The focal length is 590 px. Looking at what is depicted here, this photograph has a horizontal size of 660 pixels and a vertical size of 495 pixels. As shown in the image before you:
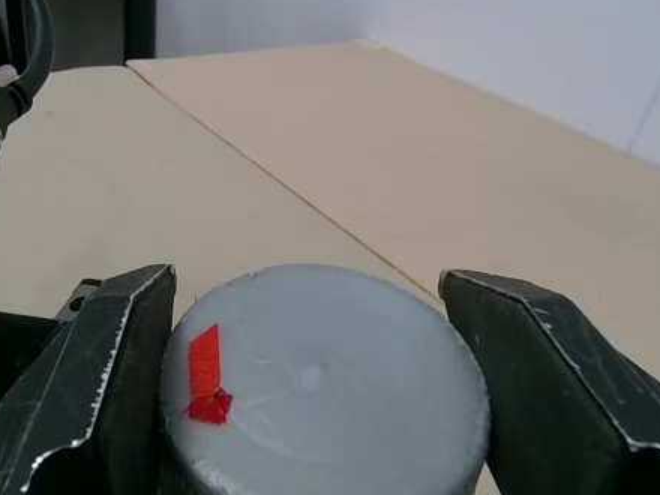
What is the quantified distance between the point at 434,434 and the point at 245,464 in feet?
0.078

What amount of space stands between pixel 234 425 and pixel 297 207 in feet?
1.255

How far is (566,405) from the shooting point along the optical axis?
69mm

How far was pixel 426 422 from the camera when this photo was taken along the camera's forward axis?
0.077 m

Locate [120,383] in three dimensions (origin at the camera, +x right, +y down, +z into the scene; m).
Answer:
(-0.023, 0.015, 0.064)

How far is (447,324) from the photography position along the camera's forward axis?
0.092 m

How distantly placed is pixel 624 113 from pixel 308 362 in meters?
0.688

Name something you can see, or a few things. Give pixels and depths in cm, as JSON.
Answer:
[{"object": "lid", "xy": [326, 389], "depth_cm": 7.8}]

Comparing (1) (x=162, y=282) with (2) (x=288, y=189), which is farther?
(2) (x=288, y=189)

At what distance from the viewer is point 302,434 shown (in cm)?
7.3

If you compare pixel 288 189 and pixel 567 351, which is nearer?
pixel 567 351

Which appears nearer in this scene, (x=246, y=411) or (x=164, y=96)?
(x=246, y=411)

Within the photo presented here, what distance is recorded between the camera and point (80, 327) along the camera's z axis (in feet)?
0.232

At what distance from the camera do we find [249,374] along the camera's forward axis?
0.078 m

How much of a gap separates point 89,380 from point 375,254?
36.0cm

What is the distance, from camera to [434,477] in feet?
0.234

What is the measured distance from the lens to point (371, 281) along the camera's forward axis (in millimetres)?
96

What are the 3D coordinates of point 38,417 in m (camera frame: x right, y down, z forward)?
(-0.030, 0.017, 0.058)
